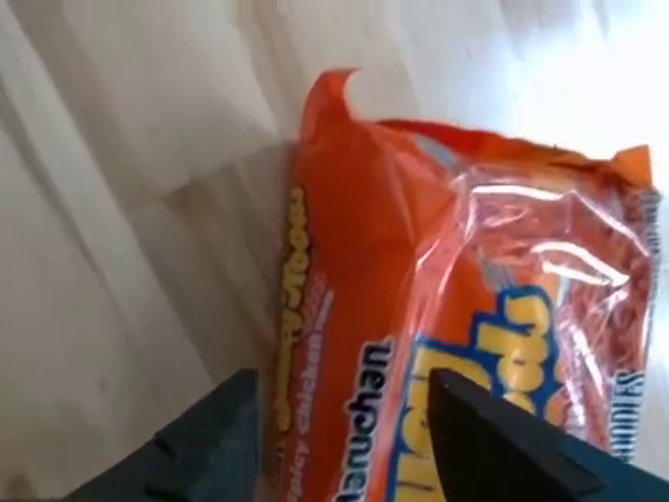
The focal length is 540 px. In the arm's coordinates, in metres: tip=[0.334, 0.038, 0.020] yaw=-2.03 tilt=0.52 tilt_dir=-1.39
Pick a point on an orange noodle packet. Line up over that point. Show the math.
Orange noodle packet: pixel (474, 247)
Spot straight below the gripper: (348, 388)
Gap right in the picture ≈ 0.030 m
Gap up in the picture ≈ 0.029 m
Picture right, in the arm's axes = (cos(yaw), sin(yaw)) = (cos(-2.03), sin(-2.03)) = (-0.443, -0.896)
Picture up, in the arm's axes = (-sin(yaw), cos(yaw)) = (0.896, -0.443)
Move = gap right * picture right + gap up * picture up = 0.030 * (-0.443, -0.896) + 0.029 * (0.896, -0.443) = (0.013, -0.040) m
Target = tip + move = (0.334, 0.038) + (0.013, -0.040) = (0.347, -0.002) m
Length of the move = sqrt(0.013^2 + (-0.040)^2) = 0.042 m
Lined up before moving (within 0.02 m)? 0.042 >= 0.02, so no
